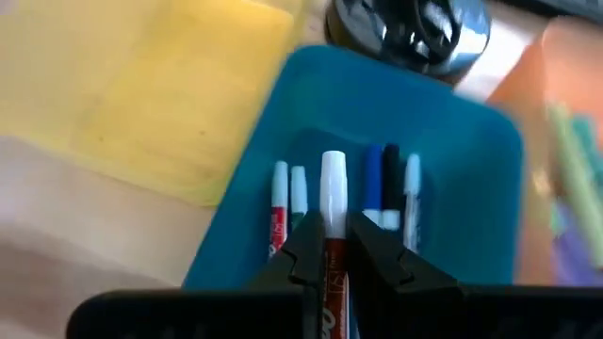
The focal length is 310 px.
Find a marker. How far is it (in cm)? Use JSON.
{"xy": [279, 177], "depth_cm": 18.5}
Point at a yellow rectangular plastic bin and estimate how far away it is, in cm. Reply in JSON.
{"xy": [137, 76], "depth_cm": 20.7}
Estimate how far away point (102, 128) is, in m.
0.191
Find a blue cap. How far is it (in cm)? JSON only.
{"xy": [375, 150], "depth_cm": 20.0}
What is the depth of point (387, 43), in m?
0.208
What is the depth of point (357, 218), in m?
0.096
